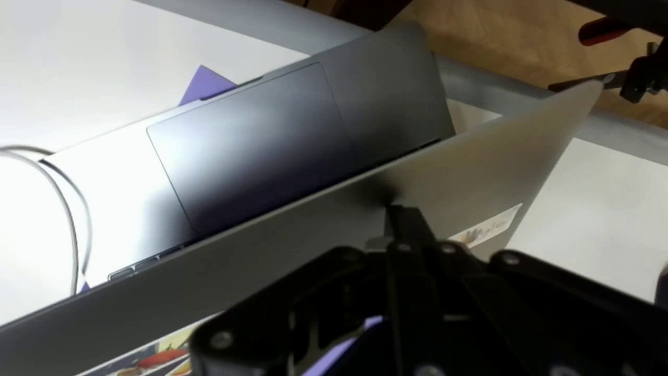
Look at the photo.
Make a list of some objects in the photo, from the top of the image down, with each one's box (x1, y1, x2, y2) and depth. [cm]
- red handled tool: [578, 17, 635, 46], 45.0 cm
- silver laptop: [47, 24, 455, 286], 28.3 cm
- purple sheet: [179, 65, 236, 106], 28.6 cm
- gray cable: [0, 146, 79, 295], 26.8 cm

